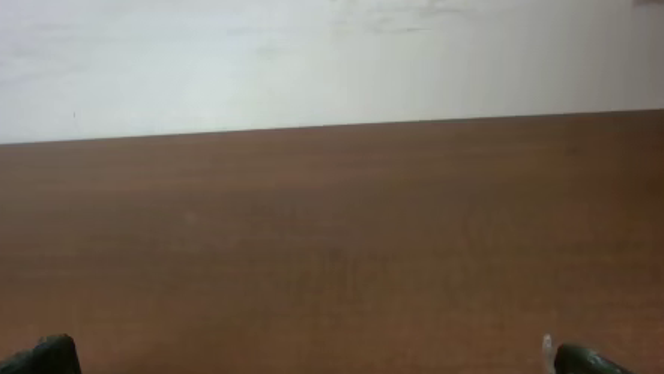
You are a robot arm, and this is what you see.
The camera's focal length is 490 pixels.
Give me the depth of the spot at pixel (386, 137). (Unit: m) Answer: 0.591 m
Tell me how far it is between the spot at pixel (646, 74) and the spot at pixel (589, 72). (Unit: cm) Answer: 6.9 cm
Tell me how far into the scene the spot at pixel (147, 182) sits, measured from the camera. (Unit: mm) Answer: 525 mm
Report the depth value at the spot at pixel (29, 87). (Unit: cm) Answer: 60.5 cm
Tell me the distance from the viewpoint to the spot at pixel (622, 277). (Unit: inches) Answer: 14.1 in
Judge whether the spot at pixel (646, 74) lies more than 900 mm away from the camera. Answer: no
